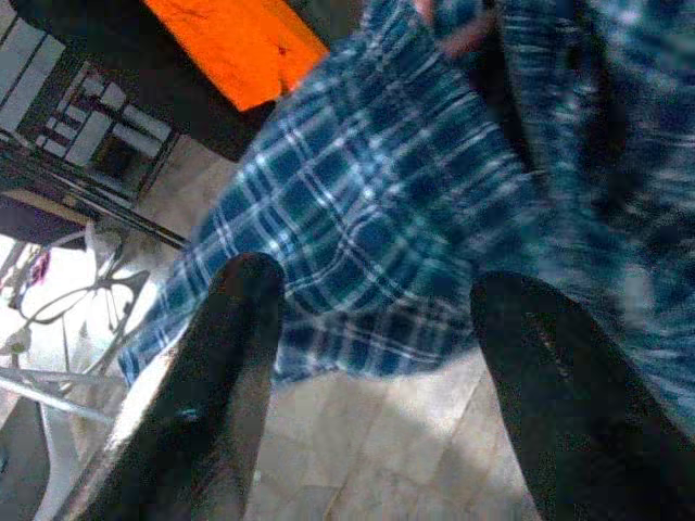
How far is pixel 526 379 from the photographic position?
0.075 metres

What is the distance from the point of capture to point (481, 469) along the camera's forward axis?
2.333ft

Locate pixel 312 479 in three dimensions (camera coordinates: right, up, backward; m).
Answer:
(-0.079, -0.435, -0.875)

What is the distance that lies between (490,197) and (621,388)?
0.225 ft

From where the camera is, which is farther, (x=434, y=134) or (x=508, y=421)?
(x=434, y=134)

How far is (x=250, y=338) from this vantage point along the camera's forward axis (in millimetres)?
71

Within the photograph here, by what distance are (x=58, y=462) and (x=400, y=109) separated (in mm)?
859

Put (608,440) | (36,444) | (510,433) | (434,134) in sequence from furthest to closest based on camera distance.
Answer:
(36,444) > (434,134) > (510,433) > (608,440)

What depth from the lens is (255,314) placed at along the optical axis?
0.077 metres

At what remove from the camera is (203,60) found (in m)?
0.749

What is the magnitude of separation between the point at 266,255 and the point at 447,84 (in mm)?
71

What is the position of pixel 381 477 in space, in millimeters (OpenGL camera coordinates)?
(54, -394, -800)

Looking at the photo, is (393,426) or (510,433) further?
(393,426)

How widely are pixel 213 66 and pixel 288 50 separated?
15.3cm

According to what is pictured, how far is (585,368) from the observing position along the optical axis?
6.5cm

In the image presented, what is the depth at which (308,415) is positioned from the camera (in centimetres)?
93.4

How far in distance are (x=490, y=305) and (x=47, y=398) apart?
98.5 cm

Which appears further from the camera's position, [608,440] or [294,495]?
[294,495]

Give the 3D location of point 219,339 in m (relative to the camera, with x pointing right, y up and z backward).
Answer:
(-0.020, -0.012, -0.068)

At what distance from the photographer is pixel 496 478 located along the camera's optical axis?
0.694 meters

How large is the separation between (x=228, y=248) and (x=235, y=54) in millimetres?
709

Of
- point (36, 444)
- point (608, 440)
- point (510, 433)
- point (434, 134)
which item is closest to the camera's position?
point (608, 440)

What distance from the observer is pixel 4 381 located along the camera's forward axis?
0.814 m
